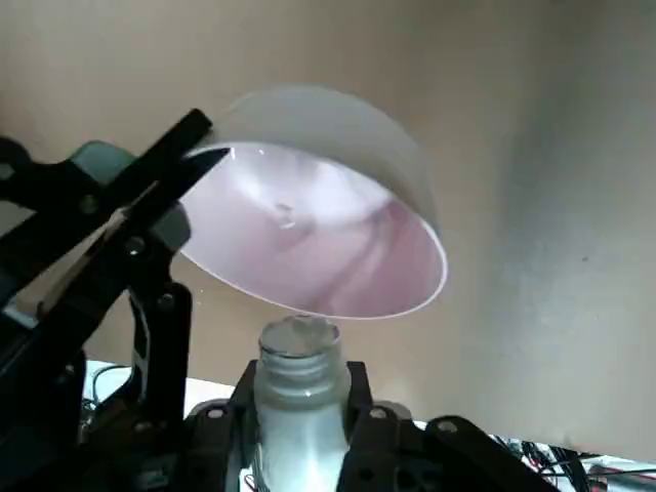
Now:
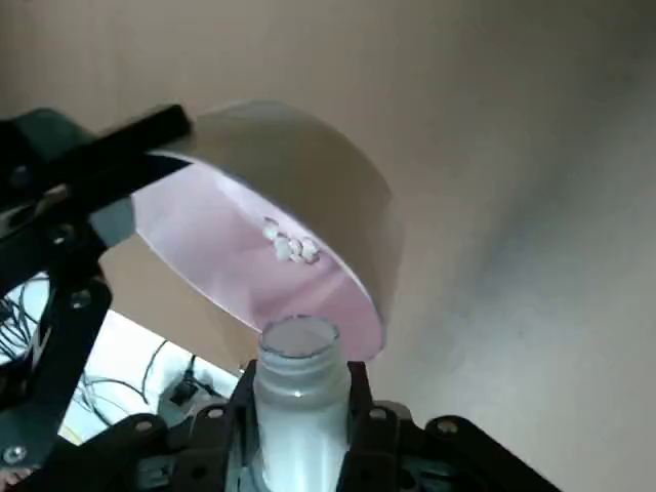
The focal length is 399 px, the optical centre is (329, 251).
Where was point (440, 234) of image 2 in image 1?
[470, 193]
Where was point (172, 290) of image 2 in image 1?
[228, 335]
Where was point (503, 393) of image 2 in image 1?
[586, 334]
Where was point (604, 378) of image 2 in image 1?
out of view
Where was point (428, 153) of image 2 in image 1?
[434, 117]
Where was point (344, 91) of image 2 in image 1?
[336, 87]
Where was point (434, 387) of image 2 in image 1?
[512, 352]
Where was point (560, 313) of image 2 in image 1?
[618, 232]
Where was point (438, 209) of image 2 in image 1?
[460, 169]
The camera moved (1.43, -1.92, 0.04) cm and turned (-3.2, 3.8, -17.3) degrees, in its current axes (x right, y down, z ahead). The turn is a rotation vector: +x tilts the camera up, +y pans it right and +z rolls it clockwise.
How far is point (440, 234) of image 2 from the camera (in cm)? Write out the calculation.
Match in image 1: (470, 193)
Lens distortion: small
Without the rotation = (470, 193) rotated by (3.2, -3.8, 17.3) degrees = (456, 212)
Shift in y = 212 - 234 = -22 px
Pixels from centre = 212 - 251 = -39 px
Depth = (focal length * move down - pixels from centre * move ahead) / shift = (399 * (-1.92) - (-39) * 0.04) / (-22) = (-766.08 - (-1.56)) / (-22) = -764.52 / (-22) = 34.8 cm
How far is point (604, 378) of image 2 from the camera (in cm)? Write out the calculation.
Match in image 1: out of view, so can't triangulate
Depth: about 36.6 cm
